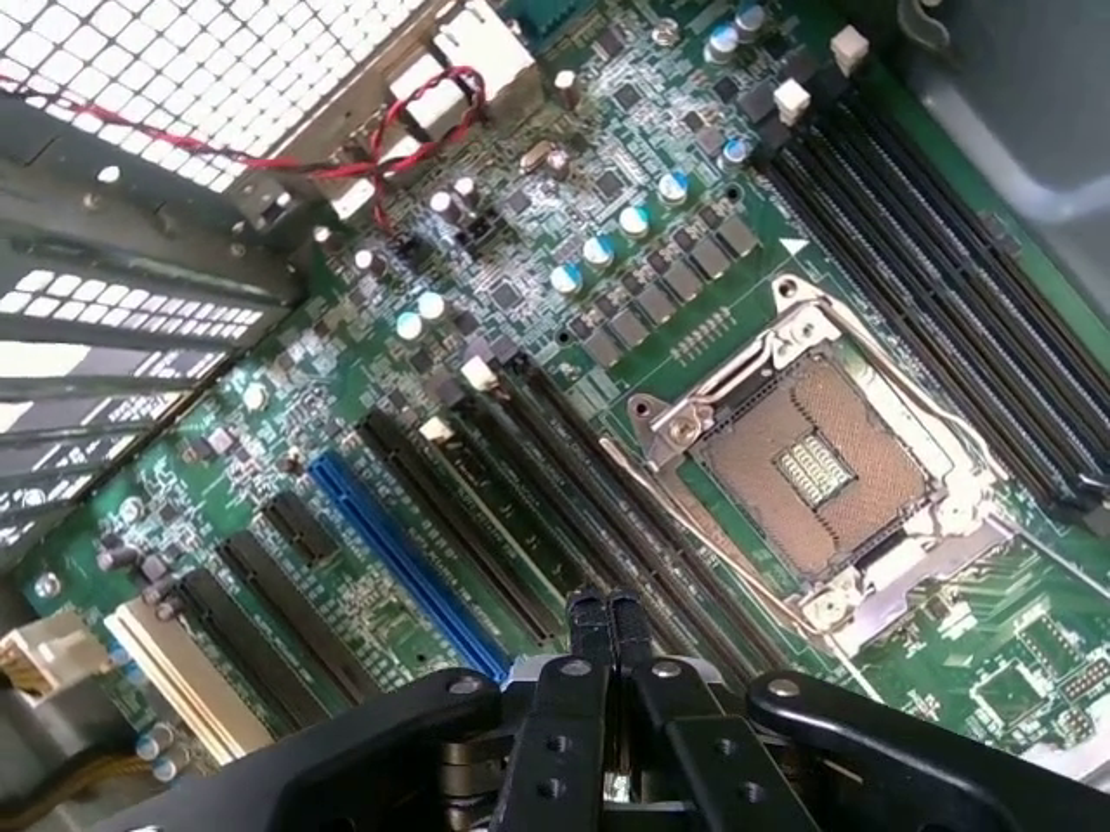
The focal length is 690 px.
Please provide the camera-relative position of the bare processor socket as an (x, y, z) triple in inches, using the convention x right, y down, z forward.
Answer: (3.1, 0.6, 8.1)
